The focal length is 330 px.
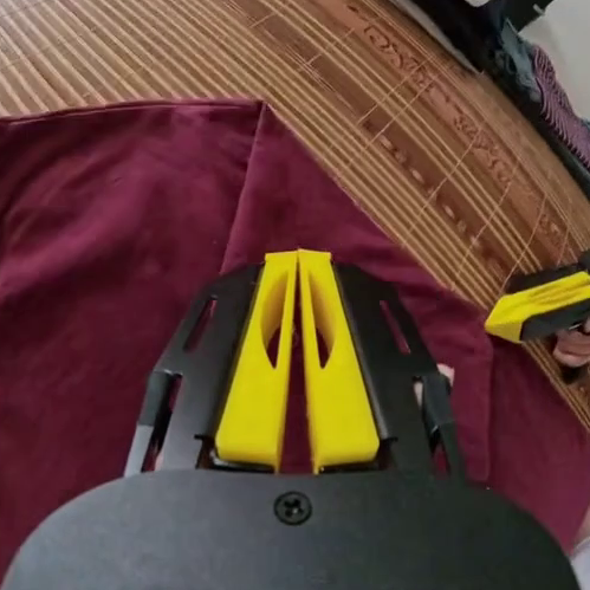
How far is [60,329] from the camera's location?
5.51 inches

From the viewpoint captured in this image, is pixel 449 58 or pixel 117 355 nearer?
pixel 117 355

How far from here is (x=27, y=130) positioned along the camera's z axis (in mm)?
139

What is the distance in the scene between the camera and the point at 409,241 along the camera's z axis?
0.877ft

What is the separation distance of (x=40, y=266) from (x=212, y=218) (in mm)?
99

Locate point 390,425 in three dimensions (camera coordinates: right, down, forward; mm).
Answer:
(21, 29, 70)

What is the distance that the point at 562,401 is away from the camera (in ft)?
1.02

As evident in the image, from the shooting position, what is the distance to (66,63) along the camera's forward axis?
0.534ft

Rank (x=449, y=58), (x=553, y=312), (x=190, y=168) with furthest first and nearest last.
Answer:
(x=449, y=58) → (x=553, y=312) → (x=190, y=168)

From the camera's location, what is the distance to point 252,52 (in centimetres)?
24.1

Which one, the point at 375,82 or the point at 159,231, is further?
the point at 375,82

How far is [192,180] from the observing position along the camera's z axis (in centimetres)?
18.7

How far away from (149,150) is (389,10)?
369 mm

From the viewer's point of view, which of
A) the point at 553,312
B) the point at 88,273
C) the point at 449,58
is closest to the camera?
the point at 88,273

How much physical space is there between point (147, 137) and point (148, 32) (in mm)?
116

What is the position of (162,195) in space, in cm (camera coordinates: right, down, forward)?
(-7.7, -5.6, 17.7)

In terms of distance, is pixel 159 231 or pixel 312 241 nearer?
pixel 159 231

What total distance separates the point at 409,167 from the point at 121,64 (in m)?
0.26

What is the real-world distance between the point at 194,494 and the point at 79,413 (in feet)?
0.41

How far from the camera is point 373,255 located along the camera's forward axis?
231 millimetres

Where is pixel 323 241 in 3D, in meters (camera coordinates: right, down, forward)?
(0.019, -0.035, 0.216)

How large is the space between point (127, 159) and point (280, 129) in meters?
0.11

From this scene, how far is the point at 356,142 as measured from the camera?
269 millimetres
